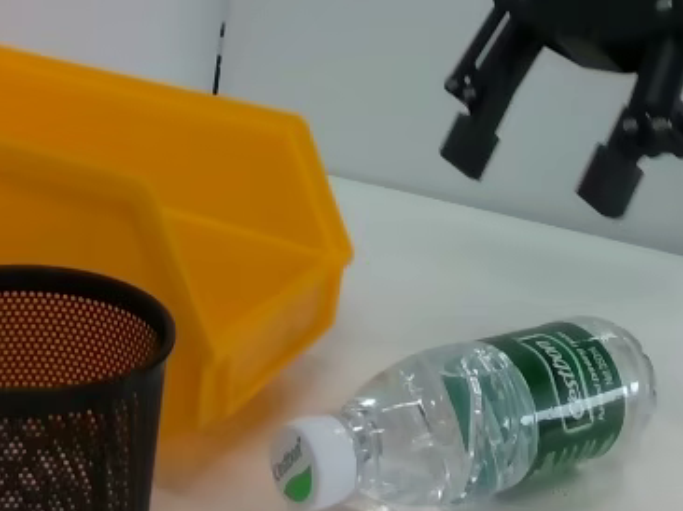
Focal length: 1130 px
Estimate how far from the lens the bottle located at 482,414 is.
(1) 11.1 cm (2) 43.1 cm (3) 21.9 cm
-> 2
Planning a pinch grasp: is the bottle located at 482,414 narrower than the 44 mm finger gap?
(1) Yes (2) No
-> 2
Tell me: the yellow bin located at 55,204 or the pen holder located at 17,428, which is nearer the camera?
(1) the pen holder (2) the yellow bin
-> 1
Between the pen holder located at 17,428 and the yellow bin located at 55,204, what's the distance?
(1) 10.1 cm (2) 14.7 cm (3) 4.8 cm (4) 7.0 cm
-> 2
